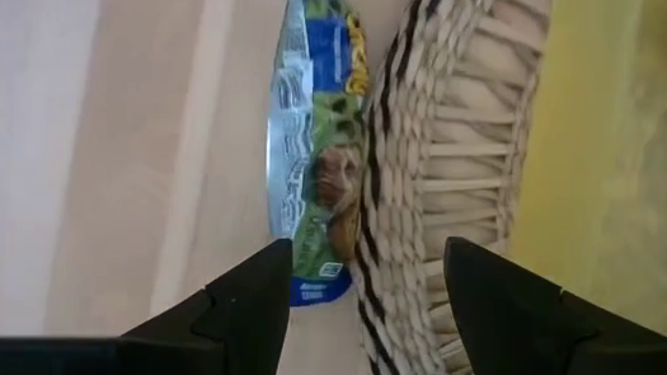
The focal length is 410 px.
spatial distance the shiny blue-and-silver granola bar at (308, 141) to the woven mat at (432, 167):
0.055 m
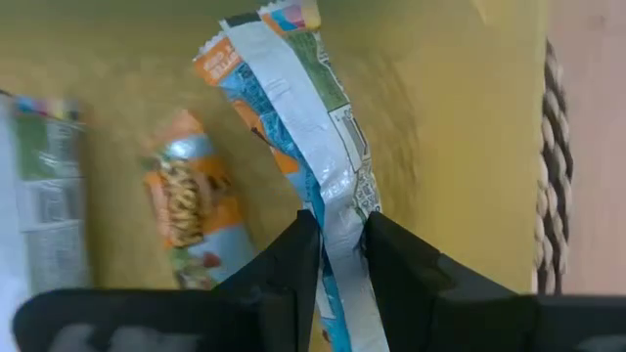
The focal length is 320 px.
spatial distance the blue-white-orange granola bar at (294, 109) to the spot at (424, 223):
0.084 m
